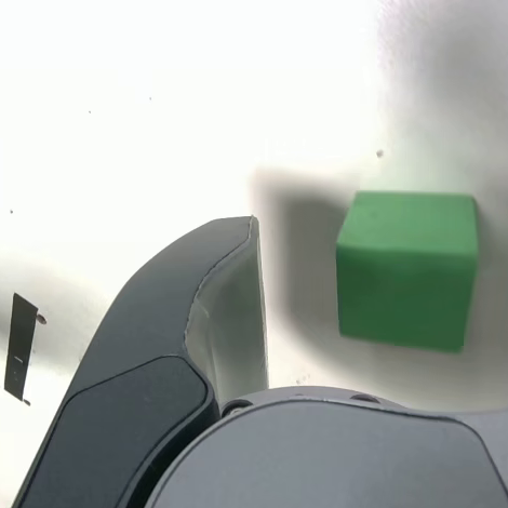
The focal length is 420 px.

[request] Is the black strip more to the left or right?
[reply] left
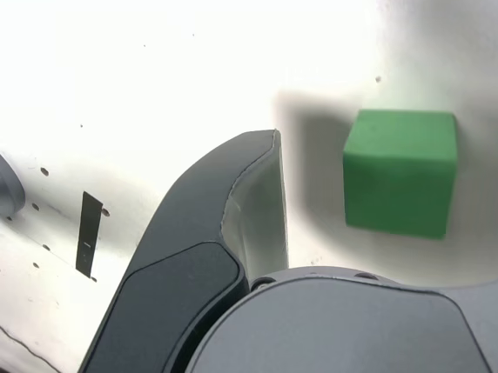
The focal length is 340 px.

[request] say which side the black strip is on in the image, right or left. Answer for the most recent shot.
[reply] left
